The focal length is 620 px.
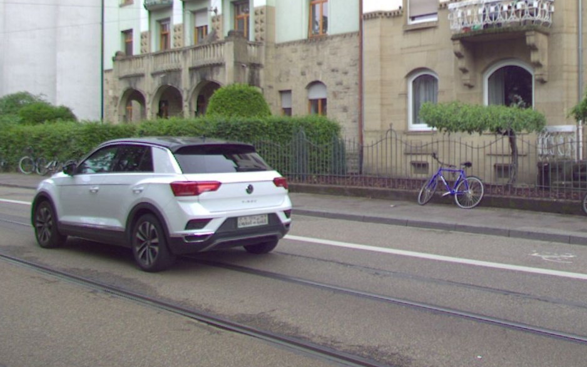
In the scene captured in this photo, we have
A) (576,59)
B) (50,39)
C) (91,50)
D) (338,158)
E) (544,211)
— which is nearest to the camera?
(544,211)

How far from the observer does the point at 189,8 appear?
30.0 m

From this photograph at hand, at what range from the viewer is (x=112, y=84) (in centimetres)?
3640

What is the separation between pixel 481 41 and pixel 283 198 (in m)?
13.5

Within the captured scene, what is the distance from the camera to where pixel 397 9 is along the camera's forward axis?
2136cm

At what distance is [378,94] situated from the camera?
21808 mm

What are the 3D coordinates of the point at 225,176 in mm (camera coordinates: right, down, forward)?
(-673, -79, 6575)

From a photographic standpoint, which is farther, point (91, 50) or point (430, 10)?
point (91, 50)

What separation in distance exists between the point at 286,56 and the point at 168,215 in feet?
63.5

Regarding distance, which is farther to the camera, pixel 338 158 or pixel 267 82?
pixel 267 82

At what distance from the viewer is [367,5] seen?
72.1 feet

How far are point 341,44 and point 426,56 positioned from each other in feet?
12.9

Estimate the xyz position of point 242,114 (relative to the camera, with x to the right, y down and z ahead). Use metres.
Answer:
(-1.59, -2.17, 20.50)

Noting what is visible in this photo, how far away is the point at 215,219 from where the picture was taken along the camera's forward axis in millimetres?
6392

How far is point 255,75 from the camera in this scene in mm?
25726

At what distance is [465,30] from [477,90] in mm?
1858

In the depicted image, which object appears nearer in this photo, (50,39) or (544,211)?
(544,211)

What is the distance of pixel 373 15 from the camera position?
21663 millimetres

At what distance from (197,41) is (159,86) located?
3.13 meters

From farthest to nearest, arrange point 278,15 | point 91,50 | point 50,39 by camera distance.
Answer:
1. point 50,39
2. point 91,50
3. point 278,15

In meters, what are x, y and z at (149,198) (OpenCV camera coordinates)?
(-1.56, 0.15, 7.30)

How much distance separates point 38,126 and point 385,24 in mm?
18837

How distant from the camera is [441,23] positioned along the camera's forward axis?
65.4ft
